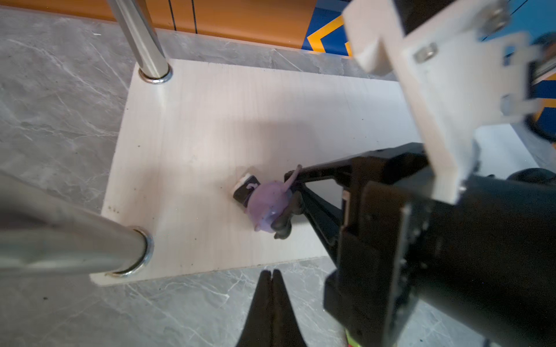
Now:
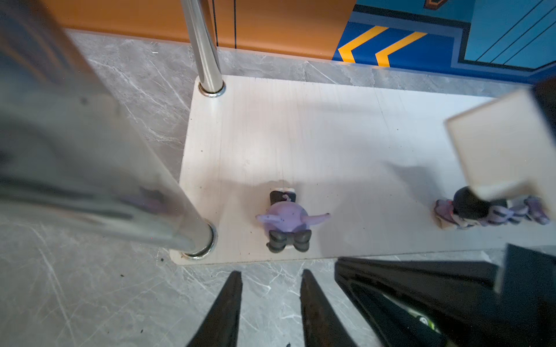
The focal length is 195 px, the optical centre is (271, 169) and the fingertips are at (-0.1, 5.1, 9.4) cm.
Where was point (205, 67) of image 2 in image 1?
[141, 48]
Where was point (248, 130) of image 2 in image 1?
[197, 121]
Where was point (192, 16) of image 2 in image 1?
out of view
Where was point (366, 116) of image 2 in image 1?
[331, 105]
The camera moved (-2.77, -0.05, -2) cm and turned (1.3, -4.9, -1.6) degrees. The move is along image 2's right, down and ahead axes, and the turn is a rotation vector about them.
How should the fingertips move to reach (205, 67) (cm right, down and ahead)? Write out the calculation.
Match in image 1: (141, 48)
Lens distortion: small
Corrected for the turn = (141, 48) rotated by (-1.3, 4.9, 1.6) degrees = (168, 57)
Parallax in x = 168 - 205 = -37 px
Pixels from centre = 168 - 271 = -103 px
Depth = (focal length · move right - pixels from centre · move ahead) / parallax = (195 · (-2.77) - (-103) · (-2)) / (-37) = (-540.15 - 206) / (-37) = -746.15 / (-37) = 20.2 cm
Right of the camera ≈ -6.8 cm
Down from the camera ≈ -9.9 cm
From the fingertips = (right, down, depth) - fingertips = (-6.8, -9.9, 20.2) - (-0.1, 5.1, 9.4) = (-6.7, -15.0, 10.8) cm
Is that point where the fingertips would close? no
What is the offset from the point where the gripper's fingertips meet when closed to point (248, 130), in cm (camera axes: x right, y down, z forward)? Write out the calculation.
Match in image 1: (197, 121)
Lens distortion: small
Corrected for the turn = (197, 121) rotated by (-1.3, 4.9, 1.6) degrees = (217, 125)
Parallax in x = 217 - 248 = -31 px
Pixels from centre = 217 - 271 = -54 px
Depth = (focal length · move right - pixels from centre · move ahead) / parallax = (195 · (-2.77) - (-54) · (-2)) / (-31) = (-540.15 - 108) / (-31) = -648.15 / (-31) = 20.9 cm
Right of the camera ≈ -2.5 cm
Down from the camera ≈ -3.9 cm
From the fingertips = (right, down, depth) - fingertips = (-2.5, -3.9, 20.9) - (-0.1, 5.1, 9.4) = (-2.4, -9.0, 11.5) cm
Is that point where the fingertips would close? no
